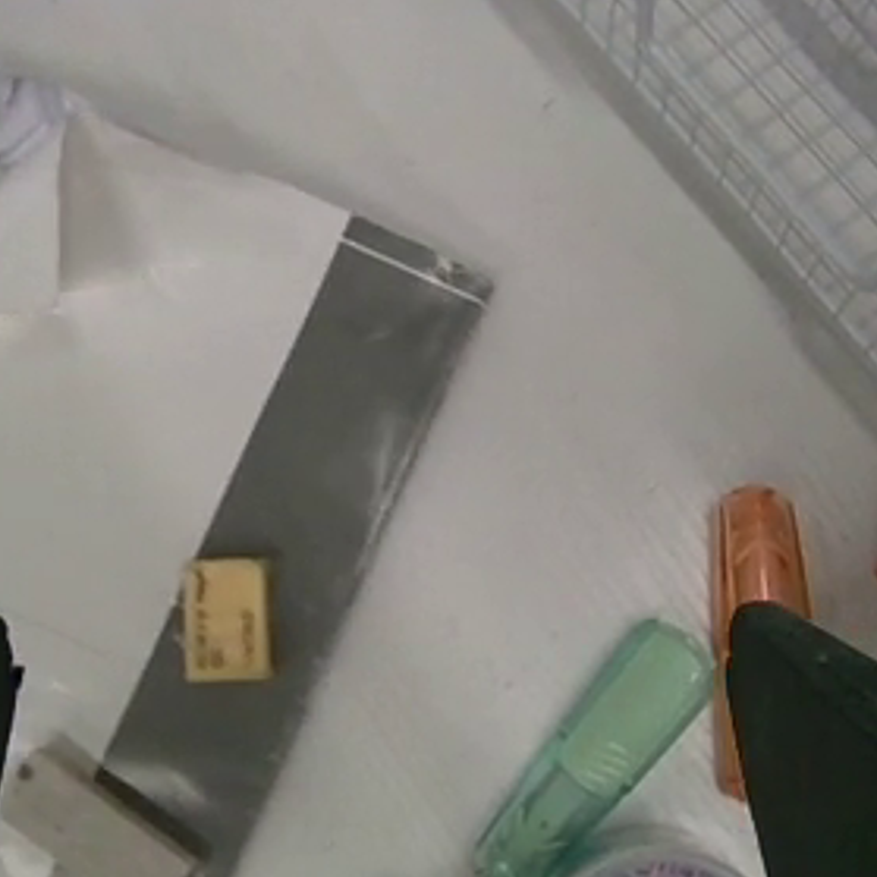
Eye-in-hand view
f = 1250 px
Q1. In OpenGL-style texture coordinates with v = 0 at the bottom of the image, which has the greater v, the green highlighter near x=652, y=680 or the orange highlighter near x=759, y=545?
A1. The orange highlighter

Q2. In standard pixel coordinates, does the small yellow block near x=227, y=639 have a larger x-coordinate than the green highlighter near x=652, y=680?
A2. No

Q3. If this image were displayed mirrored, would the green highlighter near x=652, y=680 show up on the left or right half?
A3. Left

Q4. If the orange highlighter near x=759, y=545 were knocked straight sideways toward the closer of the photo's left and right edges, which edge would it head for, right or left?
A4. Right

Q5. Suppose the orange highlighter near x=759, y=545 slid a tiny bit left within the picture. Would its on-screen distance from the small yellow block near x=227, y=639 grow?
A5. No

